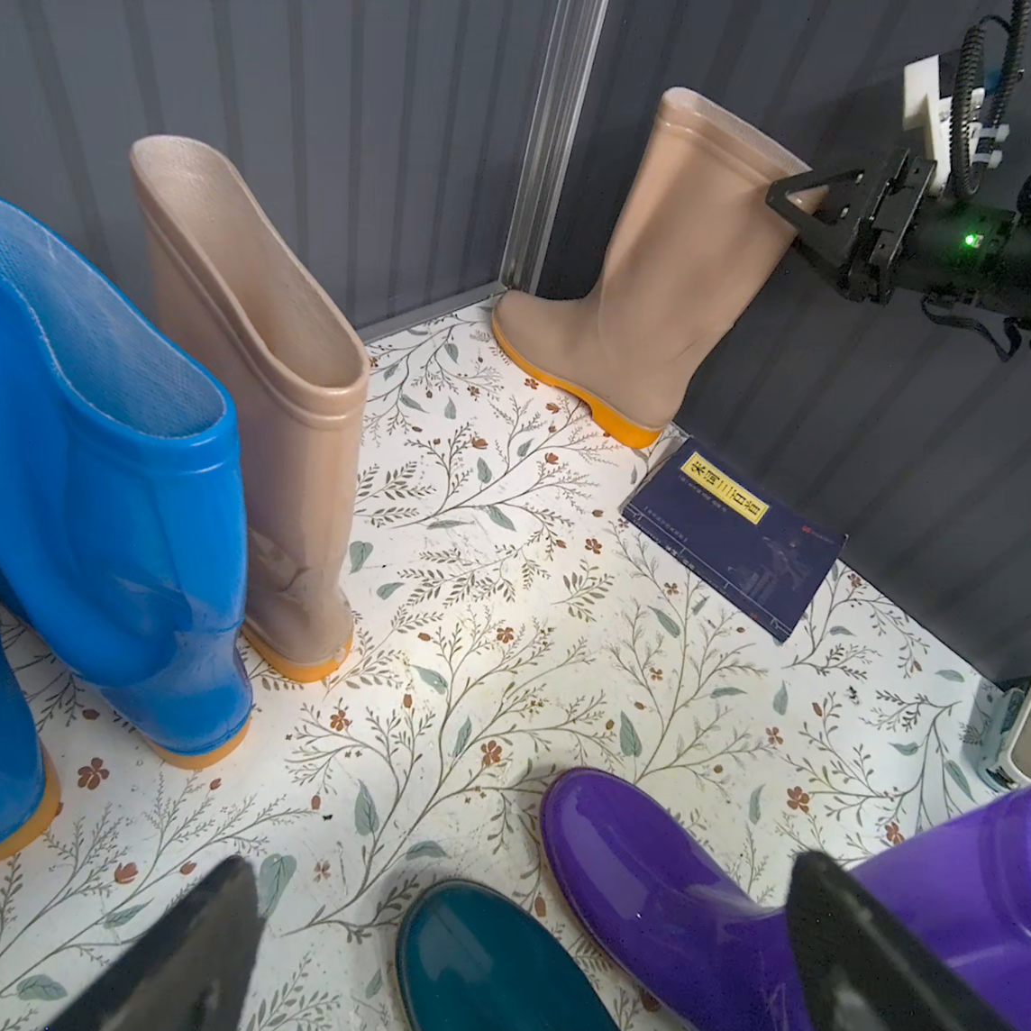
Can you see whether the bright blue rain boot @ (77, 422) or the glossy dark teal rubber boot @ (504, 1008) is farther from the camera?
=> The glossy dark teal rubber boot.
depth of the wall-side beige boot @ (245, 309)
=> 22.9 centimeters.
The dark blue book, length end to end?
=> 18.7 centimeters.
